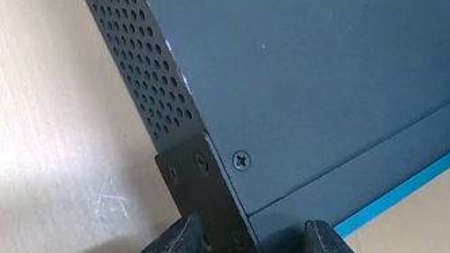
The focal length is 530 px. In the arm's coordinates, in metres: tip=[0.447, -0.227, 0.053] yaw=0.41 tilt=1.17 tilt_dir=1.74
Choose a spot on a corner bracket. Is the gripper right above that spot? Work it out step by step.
Corner bracket: pixel (202, 173)
Going straight down, the gripper lands at: (251, 229)
Error right in the picture ≈ -0.013 m
Error up in the picture ≈ 0.016 m
Picture right, in the arm's axes = (cos(yaw), sin(yaw)) = (cos(0.41), sin(0.41)) = (0.917, 0.399)
Picture up, in the arm's axes = (-sin(yaw), cos(yaw)) = (-0.399, 0.917)
Move = error right · picture right + error up · picture up = -0.013 · (0.917, 0.399) + 0.016 · (-0.399, 0.917) = (-0.018, 0.009) m
Goal = tip + move = (0.447, -0.227) + (-0.018, 0.009) = (0.429, -0.218) m
Length of the move = √((-0.018)² + 0.009²) = 0.02012 m
Lined up (within 0.02 m)? 0.02012 ≥ 0.02, so no
